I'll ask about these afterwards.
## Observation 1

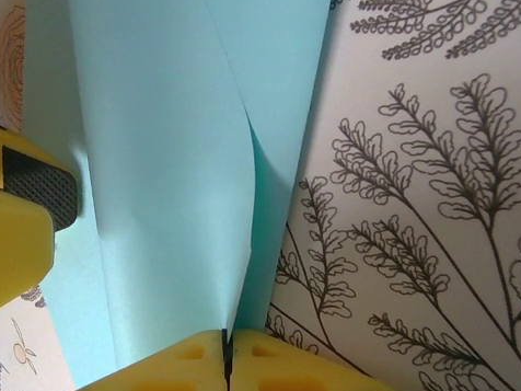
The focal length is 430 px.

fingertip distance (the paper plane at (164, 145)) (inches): 1.9
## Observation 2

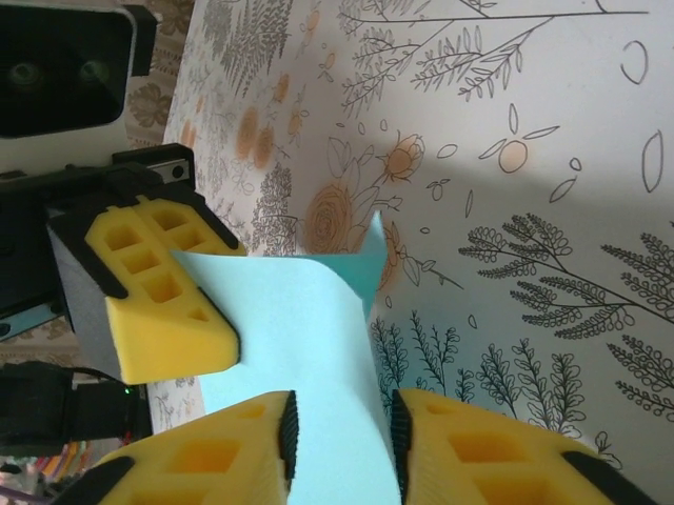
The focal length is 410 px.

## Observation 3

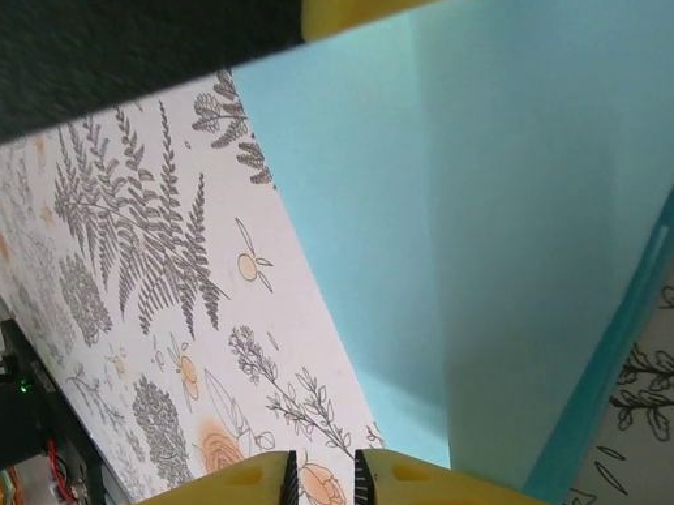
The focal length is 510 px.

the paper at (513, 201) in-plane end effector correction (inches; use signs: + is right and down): (+1.1, -1.9)
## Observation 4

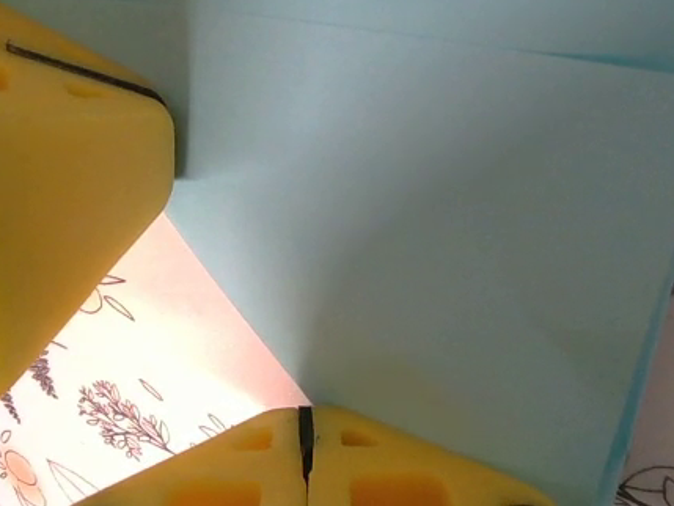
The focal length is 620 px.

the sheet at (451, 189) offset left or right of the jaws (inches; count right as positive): +0.7
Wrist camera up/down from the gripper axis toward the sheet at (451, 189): up
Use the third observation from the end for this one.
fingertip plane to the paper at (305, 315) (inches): 0.9
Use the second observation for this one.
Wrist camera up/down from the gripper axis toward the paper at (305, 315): up
